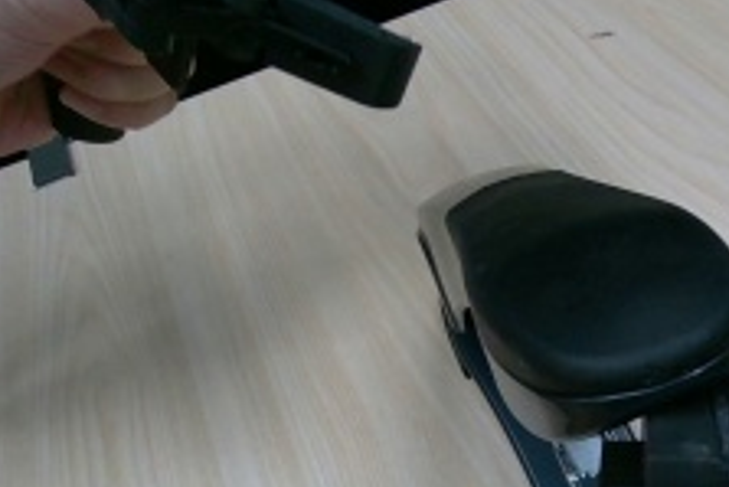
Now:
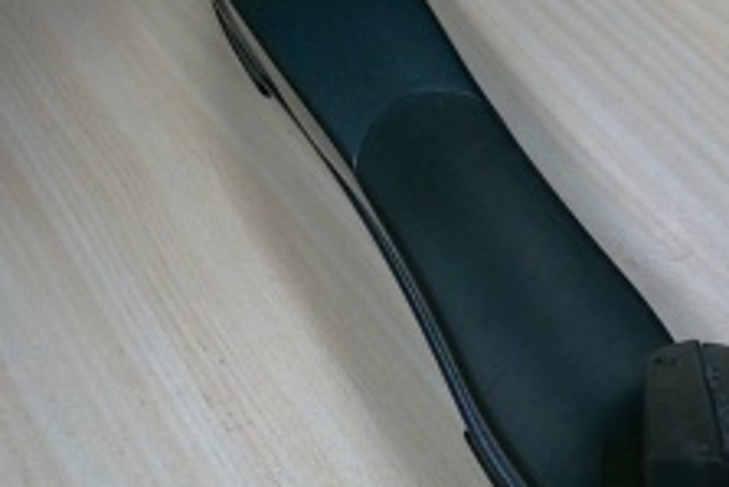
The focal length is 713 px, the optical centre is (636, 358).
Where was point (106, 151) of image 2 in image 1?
[347, 415]
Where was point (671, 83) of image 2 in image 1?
out of view
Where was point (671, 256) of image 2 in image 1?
out of view
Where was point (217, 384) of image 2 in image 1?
out of view
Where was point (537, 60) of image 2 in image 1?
hidden
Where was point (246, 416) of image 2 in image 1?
out of view
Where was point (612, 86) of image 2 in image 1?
out of view
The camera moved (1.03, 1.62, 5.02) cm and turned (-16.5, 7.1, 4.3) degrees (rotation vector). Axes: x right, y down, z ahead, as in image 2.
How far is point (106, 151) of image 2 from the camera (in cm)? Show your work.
Match in image 1: (347, 415)
Lens distortion: small
Without the rotation = (347, 415) rotated by (16.5, -7.1, -4.3) degrees = (230, 231)
Parallax in x = 230 - 106 = 124 px
Pixels from centre = 230 - 636 = -406 px
Depth = (focal length · move right - pixels from centre · move ahead) / parallax = (713 · 1.03 - (-406) · 5.02) / 124 = (734.39 - (-2038.12)) / 124 = 2772.51 / 124 = 22.4 cm
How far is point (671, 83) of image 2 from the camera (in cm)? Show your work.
Match in image 1: out of view, so can't triangulate
Depth ≈ 22.2 cm
